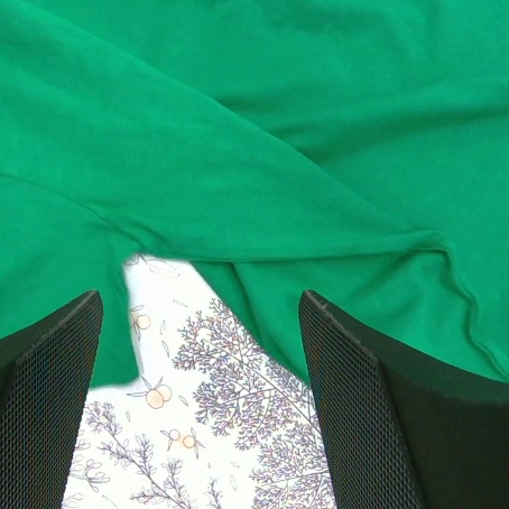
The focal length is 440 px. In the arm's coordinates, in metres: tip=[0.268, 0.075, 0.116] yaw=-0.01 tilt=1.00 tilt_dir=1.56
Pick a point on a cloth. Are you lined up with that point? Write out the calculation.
Cloth: pixel (49, 127)
Where the gripper would land if it went straight down: (200, 301)
Gap right in the picture: about -0.089 m
Gap up in the picture: about 0.102 m
Picture right, in the arm's axes = (cos(yaw), sin(yaw)) = (cos(-0.01), sin(-0.01)) = (1.000, -0.010)
Picture up, in the arm's axes = (-sin(yaw), cos(yaw)) = (0.010, 1.000)
Move = gap right * picture right + gap up * picture up = -0.089 * (1.000, -0.010) + 0.102 * (0.010, 1.000) = (-0.088, 0.103) m
New position = tip + move = (0.268, 0.075) + (-0.088, 0.103) = (0.180, 0.178) m
Distance to move = sqrt((-0.088)^2 + 0.103^2) = 0.135 m
Lined up (within 0.02 m)? 0.135 >= 0.02, so no
